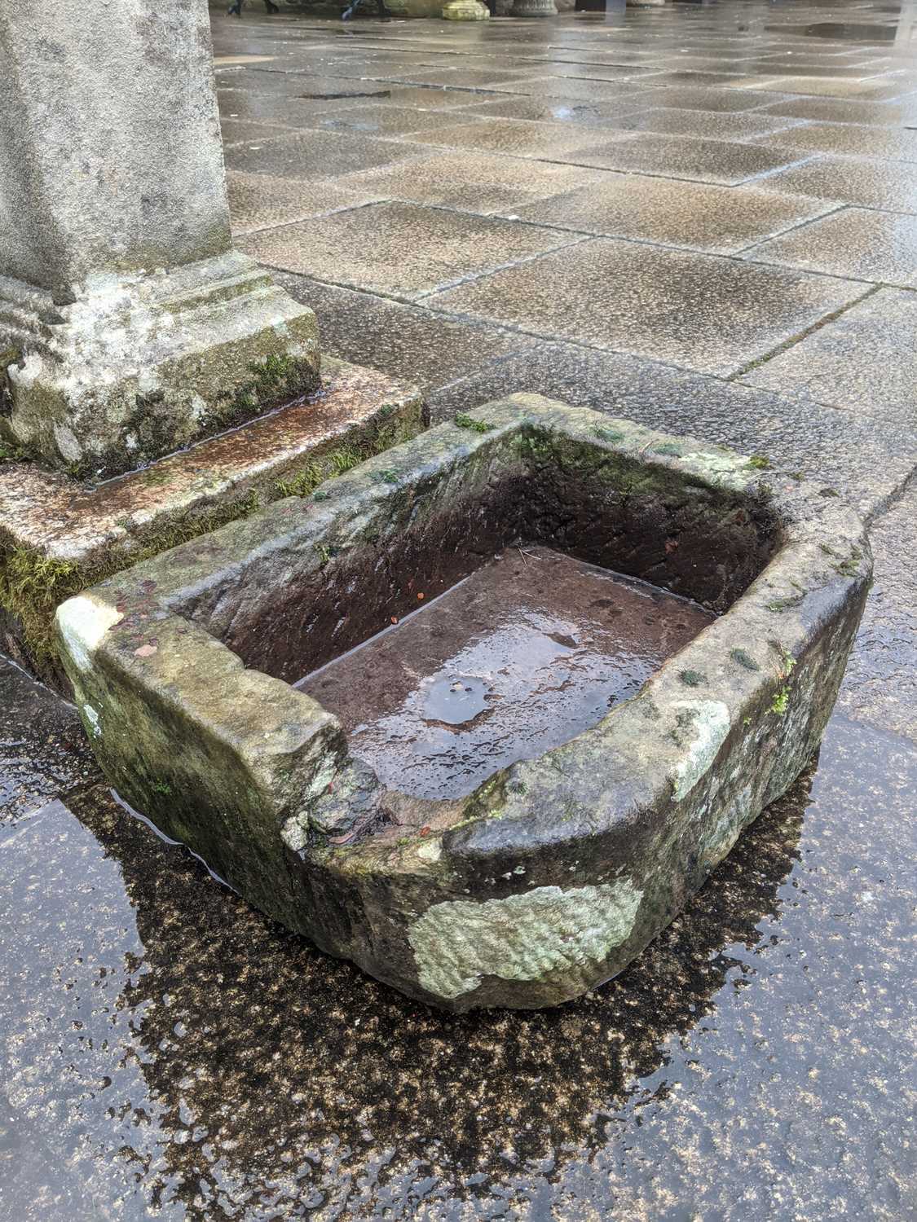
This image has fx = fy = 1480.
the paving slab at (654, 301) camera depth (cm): 250
